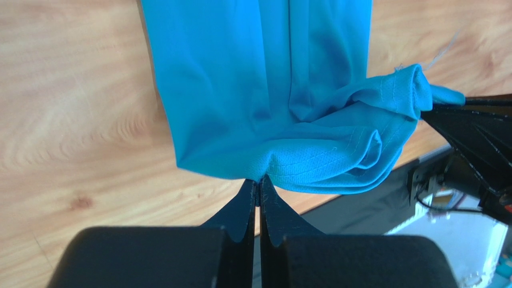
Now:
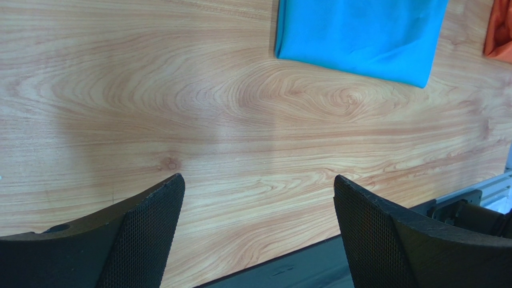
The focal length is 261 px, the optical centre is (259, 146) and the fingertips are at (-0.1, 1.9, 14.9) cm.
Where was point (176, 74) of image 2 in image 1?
[51, 127]
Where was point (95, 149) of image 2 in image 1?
[1, 209]
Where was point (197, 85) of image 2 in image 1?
[79, 130]
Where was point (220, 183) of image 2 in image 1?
[139, 205]
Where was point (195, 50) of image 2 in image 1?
[61, 100]
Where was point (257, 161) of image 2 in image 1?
[171, 178]
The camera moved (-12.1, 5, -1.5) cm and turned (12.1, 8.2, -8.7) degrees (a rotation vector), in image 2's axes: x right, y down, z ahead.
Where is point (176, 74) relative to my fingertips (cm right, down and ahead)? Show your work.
In image 1: (51, 127)
Lens distortion: small
Without the rotation = (51, 127) rotated by (-12.1, -8.2, 8.7) degrees = (-15, 145)
Parallax in x = -15 - 176 = -191 px
Pixels from centre = -15 - 259 = -274 px
Depth = (focal length * move right - pixels from centre * move ahead) / parallax = (261 * (-12.1) - (-274) * (-1.5)) / (-191) = (-3158.1 - 411) / (-191) = -3569.1 / (-191) = 18.7 cm
Right of the camera = (x - centre x) * depth / focal length = (176 - 259) * 18.7 / 261 = -5.9 cm
Down from the camera = (y - centre y) * depth / focal length = (74 - 146) * 18.7 / 261 = -5.2 cm
From the fingertips = (right, down, depth) - fingertips = (-5.9, -5.2, 18.7) - (-0.1, 1.9, 14.9) = (-5.8, -7.1, 3.8) cm
Between the fingers? no
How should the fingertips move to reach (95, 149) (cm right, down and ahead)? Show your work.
In image 1: (1, 209)
Lens distortion: small
Without the rotation = (1, 209) rotated by (-12.1, -8.2, 8.7) degrees = (-123, 234)
Parallax in x = -123 - 95 = -218 px
Pixels from centre = -123 - 259 = -382 px
Depth = (focal length * move right - pixels from centre * move ahead) / parallax = (261 * (-12.1) - (-382) * (-1.5)) / (-218) = (-3158.1 - 573) / (-218) = -3731.1 / (-218) = 17.1 cm
Right of the camera: about -10.9 cm
Down from the camera: about 0.2 cm
From the fingertips = (right, down, depth) - fingertips = (-10.9, 0.2, 17.1) - (-0.1, 1.9, 14.9) = (-10.8, -1.7, 2.2) cm
Between the fingers? no
